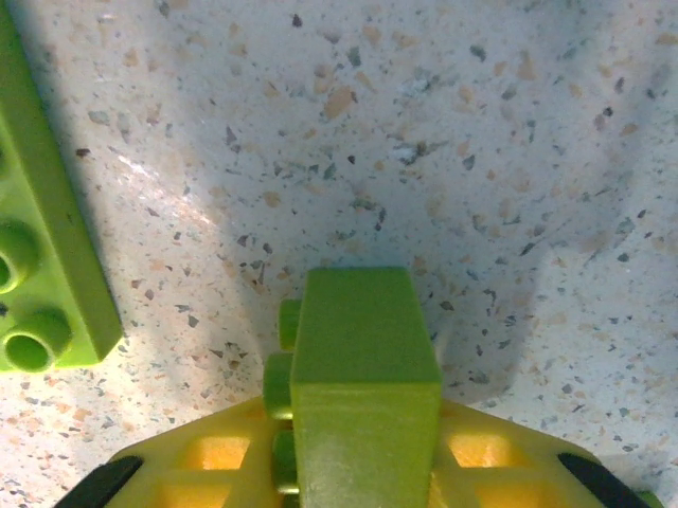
The depth at point (381, 200) is 7.4 cm.
The depth at point (180, 440) is 6.8 cm.
The depth at point (586, 407) is 9.5 cm.
The depth at point (624, 487) is 5.5 cm.
The depth at point (450, 50) is 6.4 cm.
The depth at point (313, 277) is 7.7 cm.
The real-world distance between point (313, 277) and point (586, 407) is approximately 7.1 cm.
The estimated depth of point (257, 461) from the camera is 6.2 cm.
